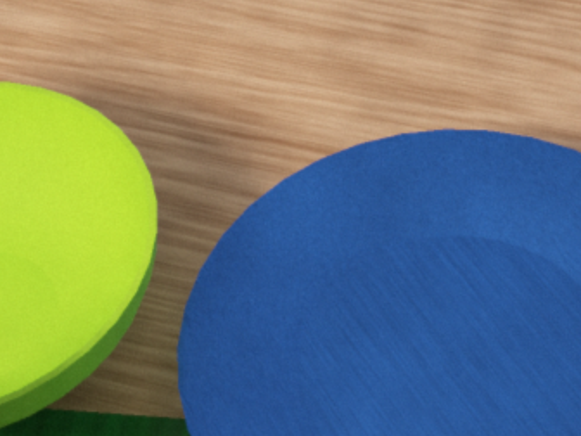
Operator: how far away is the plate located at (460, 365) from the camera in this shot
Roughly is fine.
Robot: The distance from the camera to the plate located at (460, 365) is 563 mm.
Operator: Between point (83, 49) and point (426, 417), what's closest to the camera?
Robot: Point (83, 49) and point (426, 417) differ in depth, and the closer of them is point (426, 417).
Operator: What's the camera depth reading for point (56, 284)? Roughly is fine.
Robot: In camera coordinates, point (56, 284) has a depth of 608 mm.
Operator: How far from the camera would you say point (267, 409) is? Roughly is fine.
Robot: Point (267, 409) is at a depth of 552 mm.
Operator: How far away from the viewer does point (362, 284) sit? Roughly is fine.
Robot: Point (362, 284) is at a depth of 594 mm.
